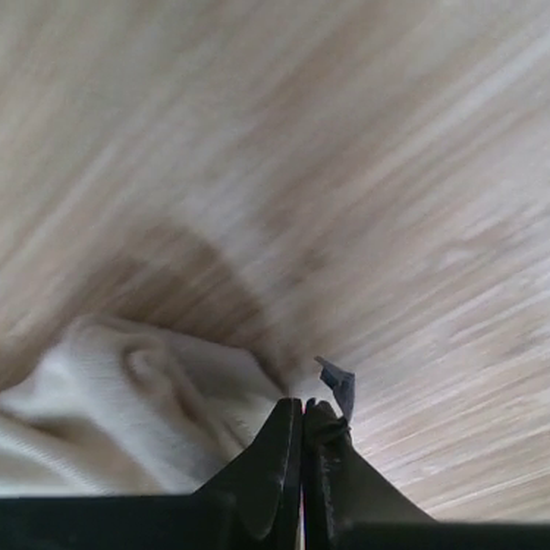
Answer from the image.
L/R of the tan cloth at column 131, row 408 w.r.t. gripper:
left
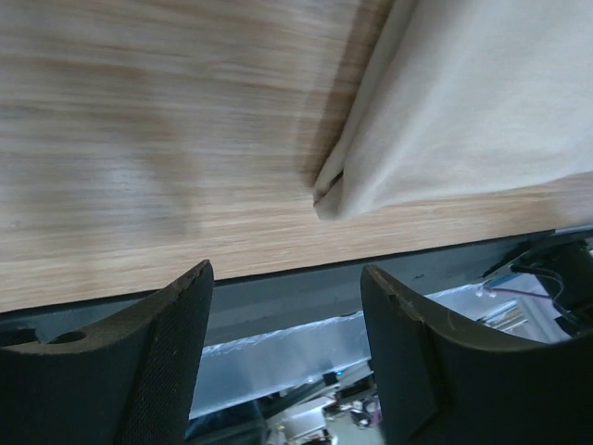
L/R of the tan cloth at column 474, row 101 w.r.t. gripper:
right
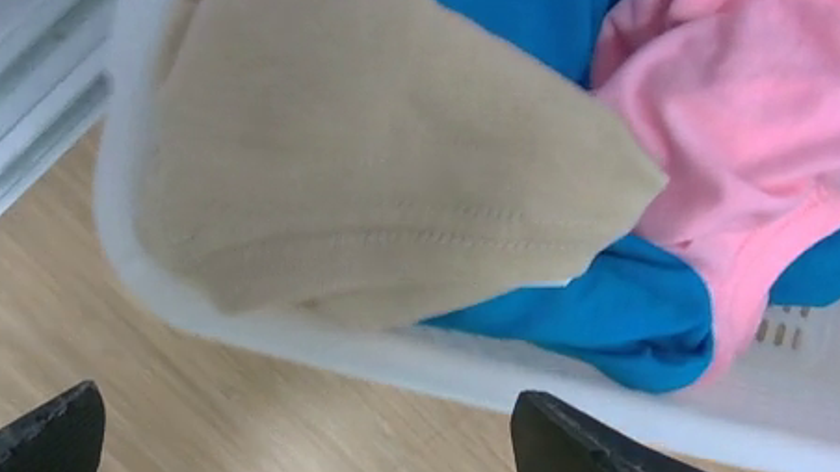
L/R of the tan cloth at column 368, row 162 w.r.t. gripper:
right
